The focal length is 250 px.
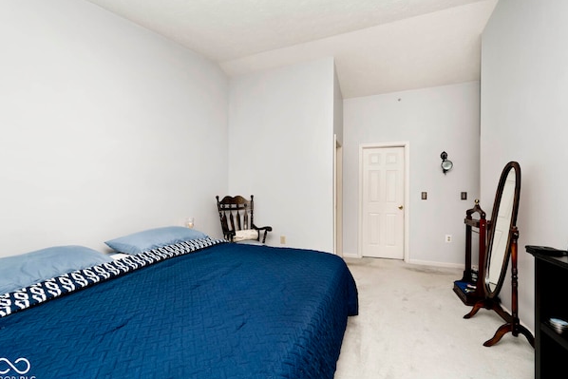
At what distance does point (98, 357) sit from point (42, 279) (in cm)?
94

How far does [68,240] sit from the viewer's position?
2000 mm

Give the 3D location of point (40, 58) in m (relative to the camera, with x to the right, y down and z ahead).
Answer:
(-1.83, -0.98, 1.85)

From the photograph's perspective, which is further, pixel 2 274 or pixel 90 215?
pixel 90 215

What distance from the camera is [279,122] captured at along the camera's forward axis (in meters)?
3.59

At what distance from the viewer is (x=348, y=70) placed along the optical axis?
12.0 feet

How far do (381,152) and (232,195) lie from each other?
2.64m

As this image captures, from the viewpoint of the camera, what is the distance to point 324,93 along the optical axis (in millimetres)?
3328

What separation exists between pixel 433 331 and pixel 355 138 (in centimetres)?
317

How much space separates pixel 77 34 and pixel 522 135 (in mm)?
3782

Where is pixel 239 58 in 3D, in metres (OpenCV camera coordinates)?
(-0.62, -1.82, 3.47)

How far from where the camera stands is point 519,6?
6.90ft

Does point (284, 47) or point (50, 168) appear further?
point (284, 47)

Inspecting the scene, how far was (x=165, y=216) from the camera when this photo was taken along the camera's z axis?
9.21ft

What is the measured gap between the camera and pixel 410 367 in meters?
1.64

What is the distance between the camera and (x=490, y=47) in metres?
2.59

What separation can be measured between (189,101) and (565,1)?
3349mm

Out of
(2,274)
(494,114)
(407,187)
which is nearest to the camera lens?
(2,274)

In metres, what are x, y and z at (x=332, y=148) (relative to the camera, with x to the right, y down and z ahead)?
(0.64, -0.54, 3.30)

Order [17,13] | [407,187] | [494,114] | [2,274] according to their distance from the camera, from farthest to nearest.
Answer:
[407,187]
[494,114]
[17,13]
[2,274]

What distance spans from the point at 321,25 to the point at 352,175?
245 cm

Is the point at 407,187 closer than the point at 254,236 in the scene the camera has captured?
No

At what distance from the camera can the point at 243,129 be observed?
3.80 m
